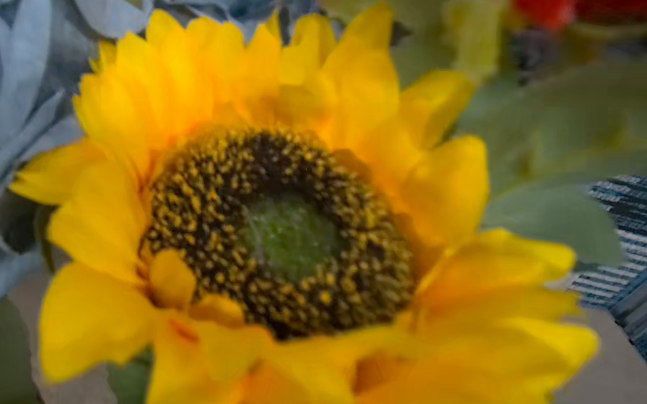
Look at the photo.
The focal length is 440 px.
(1) From this vantage point, how far off is the spot at pixel <397, 114> in inches? Answer in a sentence.
Solution: The camera is 3.7 inches from the spot at pixel <397, 114>.
(2) How far does the spot at pixel <201, 56> lie from the point of view of this shot in inches? Answer in a sentence.
Solution: It's about 3.5 inches away.
(3) In the actual world, the spot at pixel <300, 102> is how far from the spot at pixel <248, 96> in inches? Tell me briefly.
Solution: ~0.4 inches
(4) Compute the norm of the vector from the spot at pixel <201, 56> to the spot at pixel <397, 114>. I need it in inches. Answer in a sentence.
Solution: It's about 1.6 inches.
